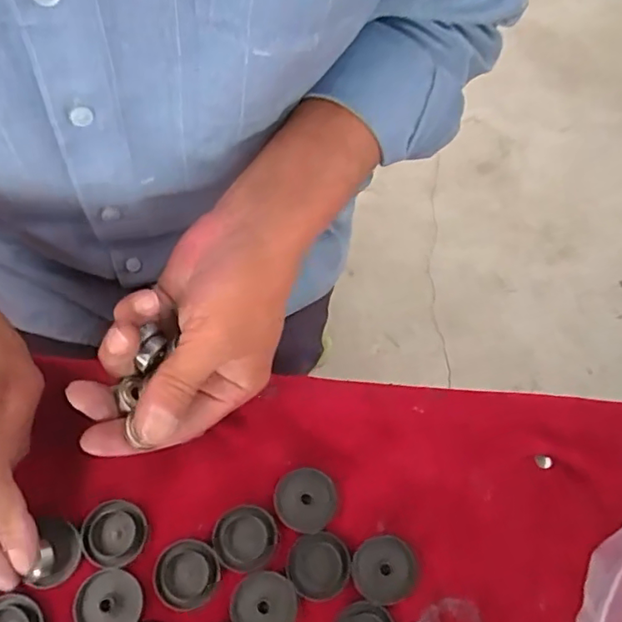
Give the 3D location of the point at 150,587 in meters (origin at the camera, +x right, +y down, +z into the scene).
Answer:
(-0.082, 0.142, 0.289)

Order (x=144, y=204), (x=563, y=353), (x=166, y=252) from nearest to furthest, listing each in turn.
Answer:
1. (x=144, y=204)
2. (x=166, y=252)
3. (x=563, y=353)

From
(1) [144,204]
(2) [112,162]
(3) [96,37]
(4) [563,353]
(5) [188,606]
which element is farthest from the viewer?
(4) [563,353]

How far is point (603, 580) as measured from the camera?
26.6 centimetres

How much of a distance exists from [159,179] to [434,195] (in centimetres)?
96.3

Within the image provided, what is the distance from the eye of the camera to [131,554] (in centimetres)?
29.4

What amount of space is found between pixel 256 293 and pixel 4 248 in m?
0.292

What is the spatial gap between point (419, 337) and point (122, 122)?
0.876 metres

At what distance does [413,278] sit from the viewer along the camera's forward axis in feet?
3.830

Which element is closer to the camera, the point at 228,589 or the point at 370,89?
the point at 228,589

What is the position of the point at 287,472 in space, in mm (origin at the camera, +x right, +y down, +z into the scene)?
(-13, 89, 311)

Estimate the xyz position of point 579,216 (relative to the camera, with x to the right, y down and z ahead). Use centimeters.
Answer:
(66.9, -23.5, 141.6)

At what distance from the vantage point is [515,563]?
29.7 cm

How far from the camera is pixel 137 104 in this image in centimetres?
29.3

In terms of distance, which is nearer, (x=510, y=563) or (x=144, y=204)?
(x=510, y=563)

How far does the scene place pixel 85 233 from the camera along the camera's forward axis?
395mm

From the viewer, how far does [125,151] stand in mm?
316

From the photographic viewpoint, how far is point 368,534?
30.4 centimetres

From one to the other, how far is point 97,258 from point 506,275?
1026mm

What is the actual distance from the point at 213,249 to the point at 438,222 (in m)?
0.984

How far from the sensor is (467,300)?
45.00 inches

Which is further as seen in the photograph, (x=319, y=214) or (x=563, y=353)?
(x=563, y=353)

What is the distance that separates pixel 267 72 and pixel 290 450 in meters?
0.195
